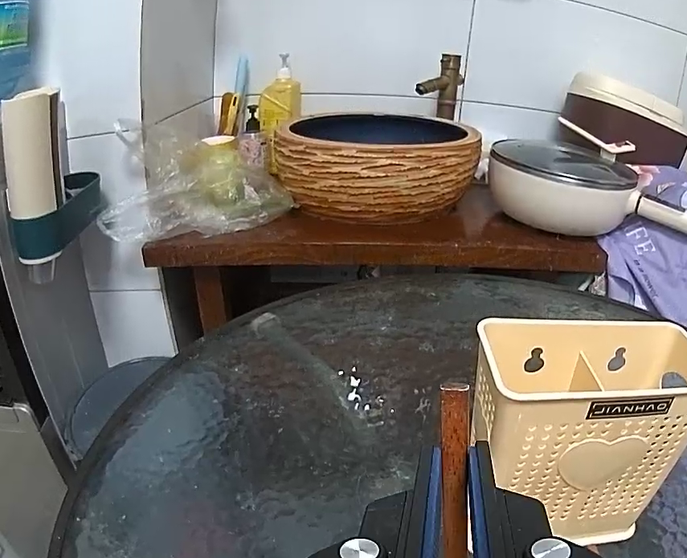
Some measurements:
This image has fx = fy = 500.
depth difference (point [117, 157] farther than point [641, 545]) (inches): 20
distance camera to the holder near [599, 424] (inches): 9
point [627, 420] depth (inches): 9
